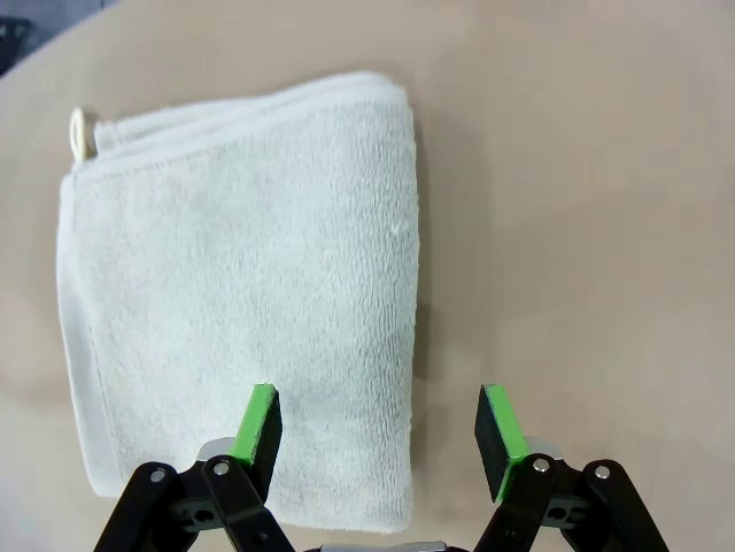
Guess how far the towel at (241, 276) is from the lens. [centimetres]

about 17.5 cm

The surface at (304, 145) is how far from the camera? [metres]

about 0.157 m

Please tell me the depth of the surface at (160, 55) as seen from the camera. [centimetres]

about 16.8 cm

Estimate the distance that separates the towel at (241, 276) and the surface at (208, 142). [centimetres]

about 6.4 cm

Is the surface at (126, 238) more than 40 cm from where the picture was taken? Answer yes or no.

no

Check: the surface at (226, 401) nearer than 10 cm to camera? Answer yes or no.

no

